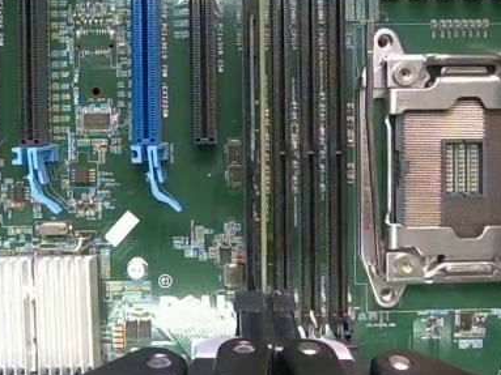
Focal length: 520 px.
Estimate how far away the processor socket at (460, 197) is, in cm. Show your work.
Physical span ≈ 8.3 cm
Endpoints: (457, 57), (463, 282)
Span in the image = sqrt((463 - 457)^2 + (282 - 57)^2) = 225 px
Depth = focal length * physical span / span in the image = 520 * 8.3 / 225 = 19.2 cm
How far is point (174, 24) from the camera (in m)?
0.191
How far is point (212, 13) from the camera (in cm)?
19.0
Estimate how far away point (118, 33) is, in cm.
19.1
